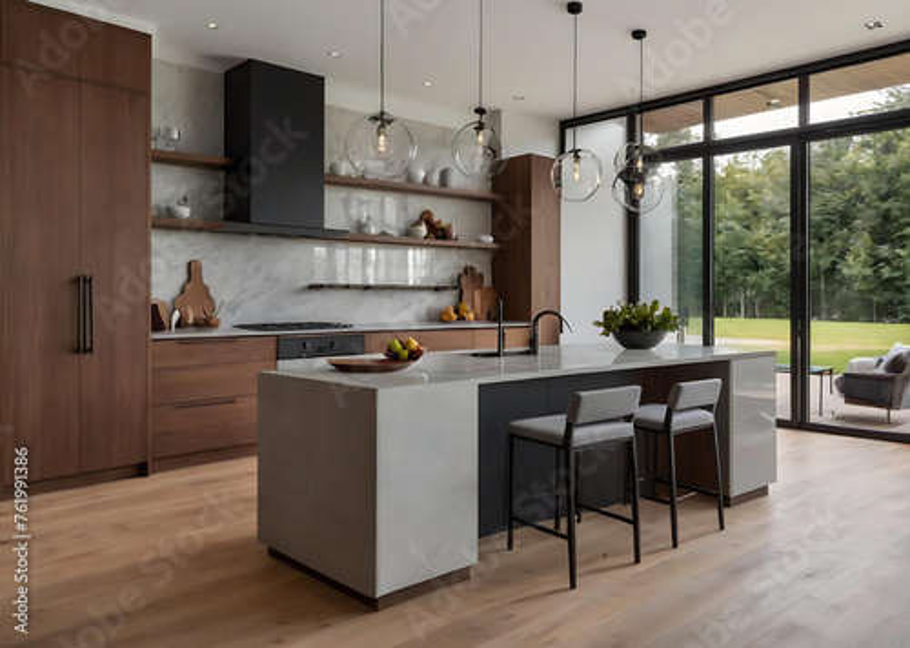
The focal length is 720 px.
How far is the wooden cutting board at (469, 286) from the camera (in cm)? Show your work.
Opposite edges: (470, 265), (471, 308)
Physical size ≈ 40.9 cm
Apparent size = √((471 - 470)² + (308 - 265)²) = 43 px
Distance = focal length × physical size / apparent size = 720 × 40.9 / 43 = 684.8 cm
